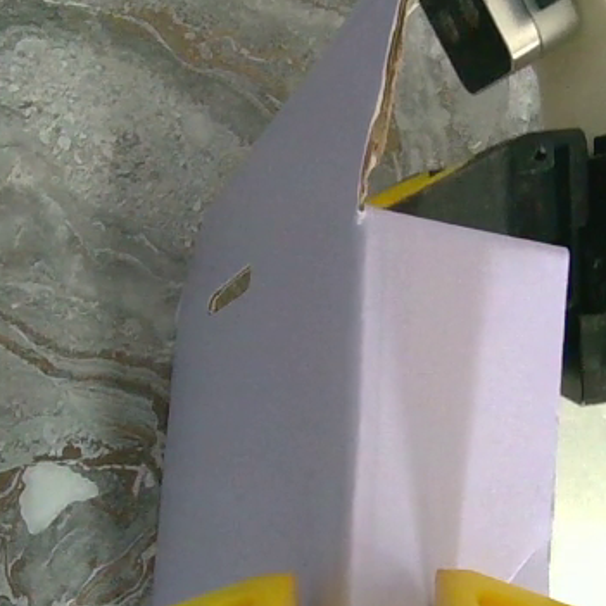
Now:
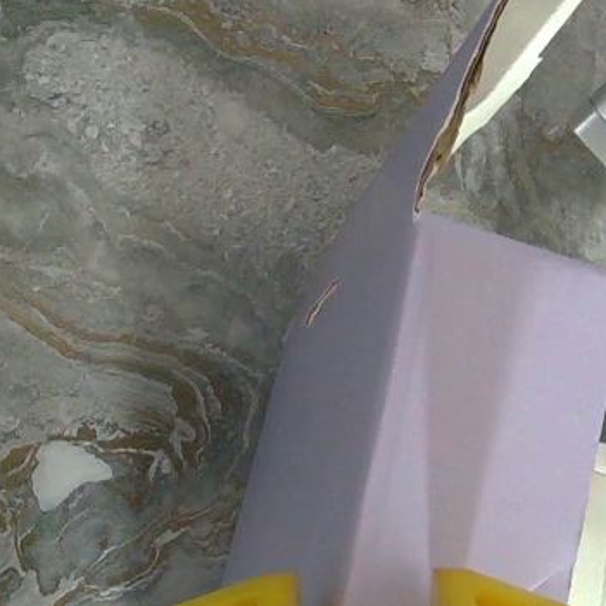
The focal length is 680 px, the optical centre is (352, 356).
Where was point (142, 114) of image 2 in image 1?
[112, 125]
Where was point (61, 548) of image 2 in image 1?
[51, 571]
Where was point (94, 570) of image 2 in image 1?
[84, 590]
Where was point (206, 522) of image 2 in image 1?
hidden
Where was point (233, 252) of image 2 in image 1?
[204, 264]
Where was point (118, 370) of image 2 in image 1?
[99, 386]
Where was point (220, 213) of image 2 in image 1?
[190, 225]
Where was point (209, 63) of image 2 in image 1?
[175, 74]
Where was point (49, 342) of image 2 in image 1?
[30, 361]
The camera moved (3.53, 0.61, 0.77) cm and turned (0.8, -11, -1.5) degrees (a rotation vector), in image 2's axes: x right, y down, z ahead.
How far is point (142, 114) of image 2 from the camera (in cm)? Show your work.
In image 1: (112, 125)
Lens distortion: small
Without the rotation = (112, 125) rotated by (-0.8, 11, 1.5) degrees = (257, 142)
Disparity in x = 257 - 142 = 115 px
Pixels from centre = 257 - 352 = -95 px
Depth = (focal length * move right - pixels from centre * move ahead) / disparity = (680 * 3.53 - (-95) * 0.77) / 115 = (2400.4 - (-73.15)) / 115 = 2473.55 / 115 = 21.5 cm
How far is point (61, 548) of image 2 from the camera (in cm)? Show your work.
In image 1: (51, 571)
Lens distortion: small
Without the rotation = (51, 571) rotated by (-0.8, 11, 1.5) degrees = (190, 562)
Disparity in x = 190 - 61 = 129 px
Pixels from centre = 190 - 352 = -162 px
Depth = (focal length * move right - pixels from centre * move ahead) / disparity = (680 * 3.53 - (-162) * 0.77) / 129 = (2400.4 - (-124.74)) / 129 = 2525.14 / 129 = 19.6 cm
